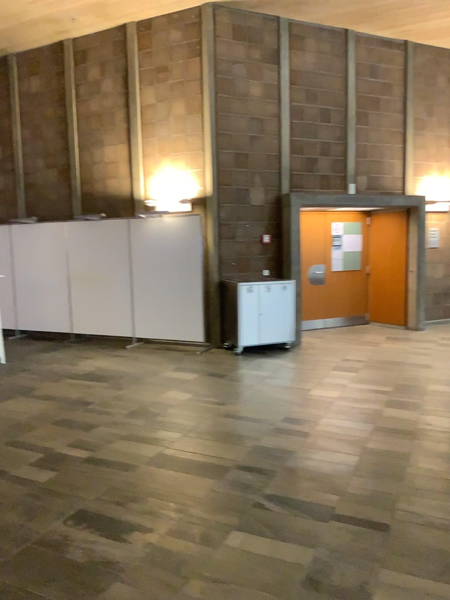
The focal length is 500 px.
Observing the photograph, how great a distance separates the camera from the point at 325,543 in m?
2.50

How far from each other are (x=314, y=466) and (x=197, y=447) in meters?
0.88

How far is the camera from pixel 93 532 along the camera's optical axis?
2.65 m

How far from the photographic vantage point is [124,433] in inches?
159

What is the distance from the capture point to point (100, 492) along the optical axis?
3.08 meters

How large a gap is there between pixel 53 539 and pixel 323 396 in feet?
9.67

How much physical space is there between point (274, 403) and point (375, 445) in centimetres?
122

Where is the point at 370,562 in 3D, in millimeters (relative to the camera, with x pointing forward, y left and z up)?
(2346, -676, -1237)

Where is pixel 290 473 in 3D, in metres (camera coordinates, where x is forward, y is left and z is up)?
(3.28, -0.42, -1.14)

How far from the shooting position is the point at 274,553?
96.0 inches

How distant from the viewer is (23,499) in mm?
3020

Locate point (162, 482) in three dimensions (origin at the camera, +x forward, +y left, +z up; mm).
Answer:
(3180, 407, -1171)

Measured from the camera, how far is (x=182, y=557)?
2.41 m

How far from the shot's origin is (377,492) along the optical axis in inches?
118

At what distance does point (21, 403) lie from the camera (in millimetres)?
4898
